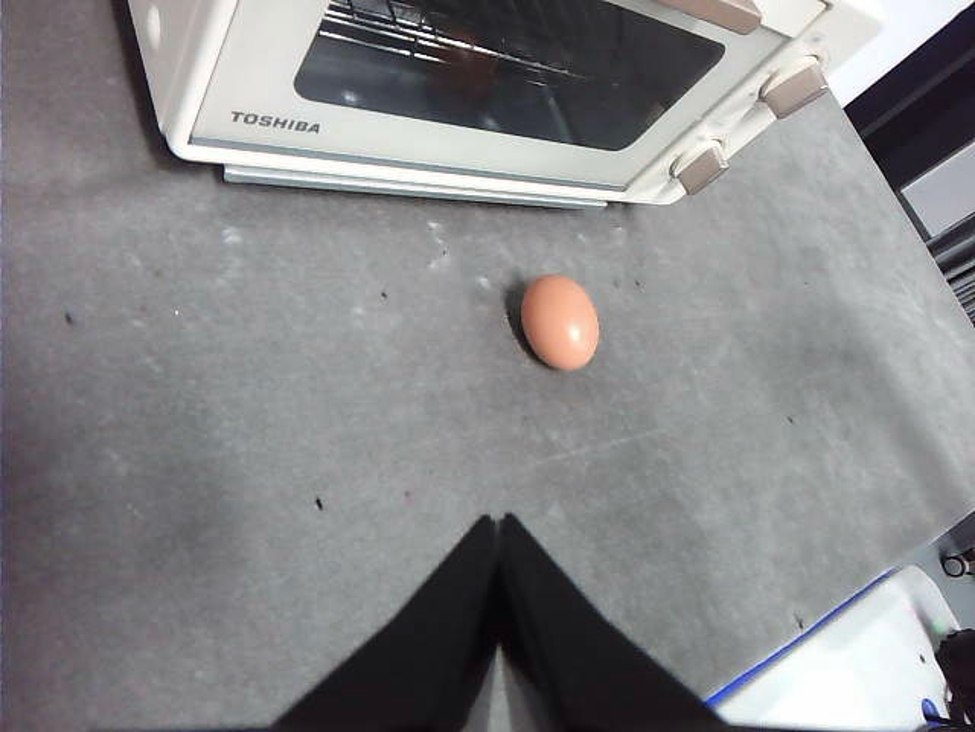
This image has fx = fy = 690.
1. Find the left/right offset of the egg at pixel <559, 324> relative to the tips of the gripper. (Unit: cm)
right: 3.4cm
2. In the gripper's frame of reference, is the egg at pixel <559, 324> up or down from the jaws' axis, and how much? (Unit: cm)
down: 4.6cm
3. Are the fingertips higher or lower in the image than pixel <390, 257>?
lower
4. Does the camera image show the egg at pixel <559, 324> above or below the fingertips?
above
